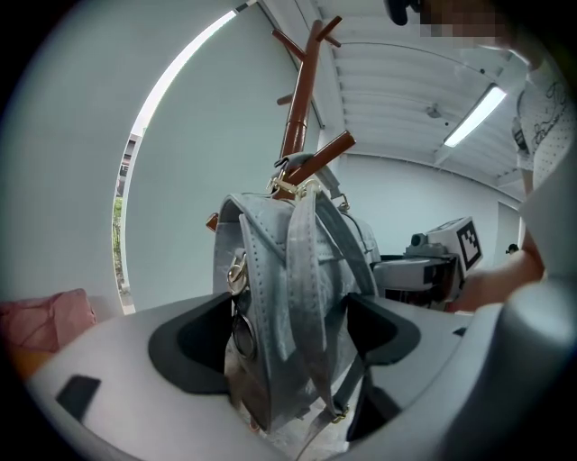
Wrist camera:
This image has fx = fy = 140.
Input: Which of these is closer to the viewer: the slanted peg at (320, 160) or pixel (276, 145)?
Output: The slanted peg at (320, 160).
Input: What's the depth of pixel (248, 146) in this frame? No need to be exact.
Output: About 666 millimetres.
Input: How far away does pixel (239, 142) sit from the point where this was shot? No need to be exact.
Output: About 604 millimetres.
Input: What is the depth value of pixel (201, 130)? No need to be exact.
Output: About 413 millimetres.
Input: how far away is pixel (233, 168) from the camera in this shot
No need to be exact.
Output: About 614 millimetres.
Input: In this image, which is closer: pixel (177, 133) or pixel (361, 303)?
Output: Pixel (361, 303).
